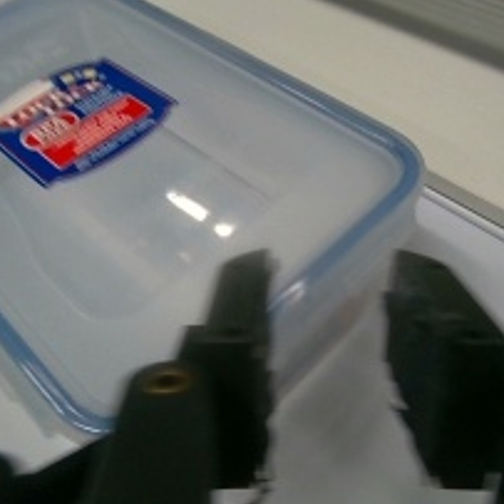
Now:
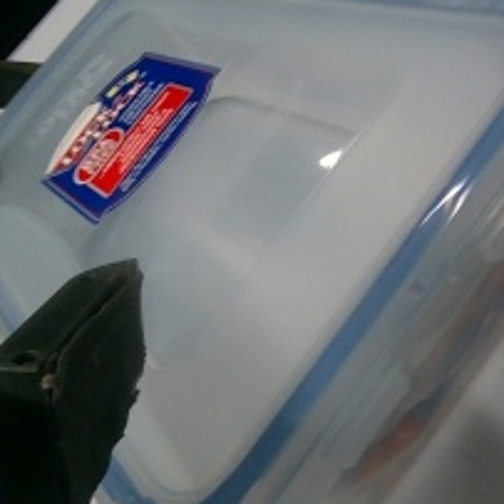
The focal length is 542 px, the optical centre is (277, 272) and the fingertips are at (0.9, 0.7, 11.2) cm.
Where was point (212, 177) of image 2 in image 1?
[162, 186]
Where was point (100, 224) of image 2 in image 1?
[51, 190]
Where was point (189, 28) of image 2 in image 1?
[146, 54]
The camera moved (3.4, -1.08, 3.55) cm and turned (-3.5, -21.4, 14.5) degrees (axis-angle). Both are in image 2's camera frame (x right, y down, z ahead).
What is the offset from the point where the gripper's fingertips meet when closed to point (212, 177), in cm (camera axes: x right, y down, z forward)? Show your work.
Same point in image 1: (162, 186)
Lens distortion: small
Without the rotation = (162, 186) rotated by (3.5, 21.4, -14.5) degrees = (343, 159)
Shift in x = 343 - 212 = 131 px
Pixels from centre = 343 - 277 = 66 px
Depth = (focal length * move right - pixels from centre * move ahead) / shift = (542 * 3.4 - 66 * 3.55) / 131 = (1842.8 - 234.3) / 131 = 1608.5 / 131 = 12.3 cm
Right of the camera = (x - centre x) * depth / focal length = (212 - 277) * 12.3 / 542 = -1.5 cm
Down from the camera = (y - centre y) * depth / focal length = (177 - 272) * 12.3 / 542 = -2.2 cm
From the fingertips = (right, down, depth) - fingertips = (-1.5, -2.2, 12.3) - (0.9, 0.7, 11.2) = (-2.4, -2.9, 1.1) cm
Between the fingers? no
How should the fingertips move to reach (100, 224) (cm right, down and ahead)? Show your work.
Same point in image 1: (51, 190)
Lens distortion: small
Without the rotation = (51, 190) rotated by (3.5, 21.4, -14.5) degrees = (247, 195)
Shift in x = 247 - 100 = 147 px
Pixels from centre = 247 - 277 = -30 px
Depth = (focal length * move right - pixels from centre * move ahead) / shift = (542 * 3.4 - (-30) * 3.55) / 147 = (1842.8 - (-106.5)) / 147 = 1949.3 / 147 = 13.3 cm
Right of the camera = (x - centre x) * depth / focal length = (100 - 277) * 13.3 / 542 = -4.3 cm
Down from the camera = (y - centre y) * depth / focal length = (224 - 272) * 13.3 / 542 = -1.2 cm
From the fingertips = (right, down, depth) - fingertips = (-4.3, -1.2, 13.3) - (0.9, 0.7, 11.2) = (-5.2, -1.9, 2.1) cm
Between the fingers? no
